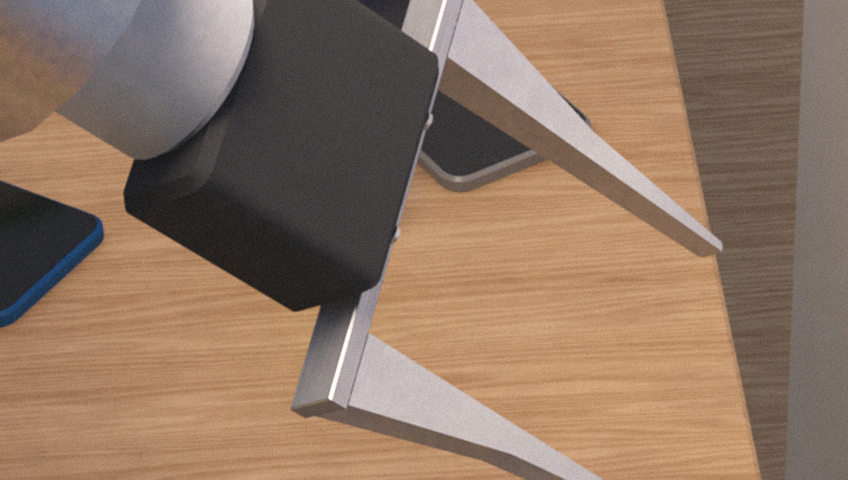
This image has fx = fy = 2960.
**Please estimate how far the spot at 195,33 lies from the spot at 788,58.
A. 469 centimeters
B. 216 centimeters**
B. 216 centimeters

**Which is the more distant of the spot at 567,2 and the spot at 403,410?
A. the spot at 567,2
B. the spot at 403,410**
A. the spot at 567,2

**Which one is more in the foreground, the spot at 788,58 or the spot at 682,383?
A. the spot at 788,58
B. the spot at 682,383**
B. the spot at 682,383

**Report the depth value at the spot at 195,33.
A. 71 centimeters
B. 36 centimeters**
A. 71 centimeters

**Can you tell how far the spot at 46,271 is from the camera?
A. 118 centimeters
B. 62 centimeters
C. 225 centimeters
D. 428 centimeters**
A. 118 centimeters

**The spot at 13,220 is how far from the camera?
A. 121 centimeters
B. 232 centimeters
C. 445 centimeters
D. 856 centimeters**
A. 121 centimeters

